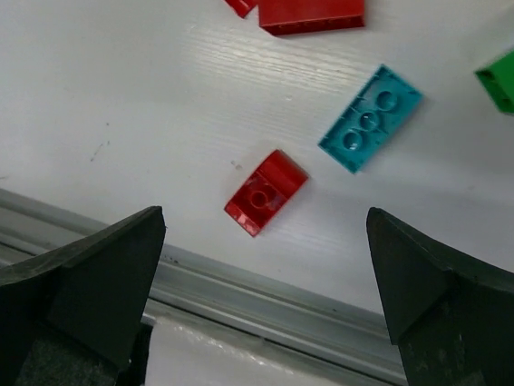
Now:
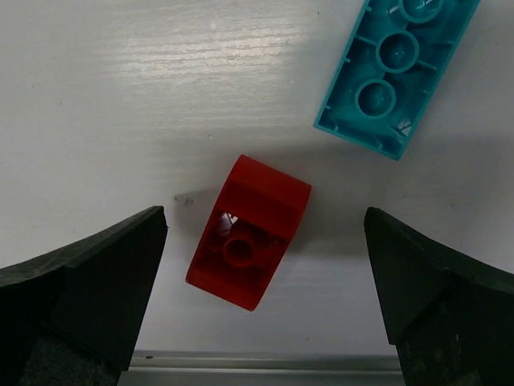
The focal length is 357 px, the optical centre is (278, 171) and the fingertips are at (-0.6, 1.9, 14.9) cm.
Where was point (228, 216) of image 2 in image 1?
[259, 179]
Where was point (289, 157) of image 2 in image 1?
[302, 157]
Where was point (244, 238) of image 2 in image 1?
[263, 193]
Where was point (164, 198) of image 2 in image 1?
[225, 160]
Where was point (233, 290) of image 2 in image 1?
[248, 221]
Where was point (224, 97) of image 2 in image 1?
[276, 115]
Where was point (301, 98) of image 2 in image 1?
[316, 128]
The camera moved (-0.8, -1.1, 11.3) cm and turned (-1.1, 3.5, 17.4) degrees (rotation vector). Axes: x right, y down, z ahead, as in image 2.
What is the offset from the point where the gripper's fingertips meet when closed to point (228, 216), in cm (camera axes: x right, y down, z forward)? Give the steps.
In image 1: (259, 179)
Lens distortion: small
With the camera's turn undone = (259, 179) rotated by (1.1, -3.5, -17.4) degrees = (240, 181)
Parallax in y = 181 - 216 = -35 px
Pixels from centre = 181 - 171 = 10 px
Depth = (focal length * move down - pixels from centre * move ahead) / parallax = (357 * (-1.1) - 10 * 11.3) / (-35) = (-392.7 - 113) / (-35) = -505.7 / (-35) = 14.4 cm
Right of the camera = (x - centre x) * depth / focal length = (228 - 278) * 14.4 / 357 = -2.0 cm
Down from the camera = (y - centre y) * depth / focal length = (216 - 171) * 14.4 / 357 = 1.8 cm
From the fingertips = (right, down, depth) - fingertips = (-2.0, 1.8, 14.4) - (-0.6, 1.9, 14.9) = (-1.4, -0.1, -0.5) cm
Between the fingers? yes
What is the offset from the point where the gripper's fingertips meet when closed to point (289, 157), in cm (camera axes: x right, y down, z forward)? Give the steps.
In image 1: (302, 157)
Lens distortion: small, but the shift is too small to rely on once the turn is undone
Depth by eye ≈ 14.7 cm
Right of the camera = (x - centre x) * depth / focal length = (289 - 278) * 14.7 / 357 = 0.5 cm
Down from the camera = (y - centre y) * depth / focal length = (157 - 171) * 14.7 / 357 = -0.6 cm
From the fingertips = (right, down, depth) - fingertips = (0.5, -0.6, 14.7) - (-0.6, 1.9, 14.9) = (1.1, -2.5, -0.2) cm
Between the fingers? no
